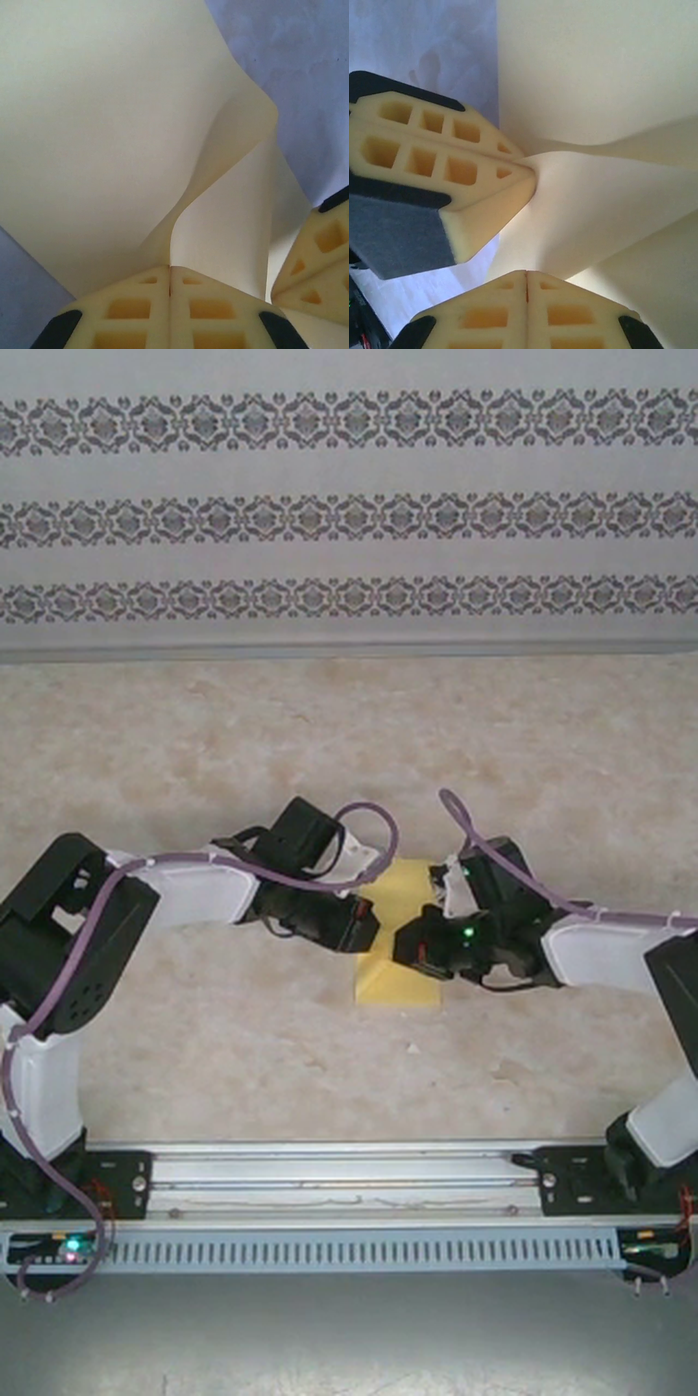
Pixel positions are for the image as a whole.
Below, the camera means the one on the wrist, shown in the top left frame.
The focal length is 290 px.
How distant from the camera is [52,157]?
0.253 ft

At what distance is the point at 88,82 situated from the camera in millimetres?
82

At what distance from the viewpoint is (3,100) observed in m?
0.071

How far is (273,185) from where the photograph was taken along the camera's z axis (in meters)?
0.126

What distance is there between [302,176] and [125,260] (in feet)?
0.314

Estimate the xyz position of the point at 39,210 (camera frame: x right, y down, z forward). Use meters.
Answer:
(-0.036, 0.010, 0.075)

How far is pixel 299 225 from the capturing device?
13.7 centimetres

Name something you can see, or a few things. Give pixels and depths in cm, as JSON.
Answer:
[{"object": "paper", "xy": [84, 132], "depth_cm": 8.2}]

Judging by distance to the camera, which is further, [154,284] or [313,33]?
[313,33]

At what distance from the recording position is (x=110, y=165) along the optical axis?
0.086m

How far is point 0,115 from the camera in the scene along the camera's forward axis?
2.76 inches

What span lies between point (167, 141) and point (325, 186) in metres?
0.099

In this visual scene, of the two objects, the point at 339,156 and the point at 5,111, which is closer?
the point at 5,111

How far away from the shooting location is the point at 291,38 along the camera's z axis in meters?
0.135

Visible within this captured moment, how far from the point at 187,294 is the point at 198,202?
0.038 meters

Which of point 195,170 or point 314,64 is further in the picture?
point 314,64

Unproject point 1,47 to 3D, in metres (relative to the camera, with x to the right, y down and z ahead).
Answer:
(-0.044, -0.032, 0.070)

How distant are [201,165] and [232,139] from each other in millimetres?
19
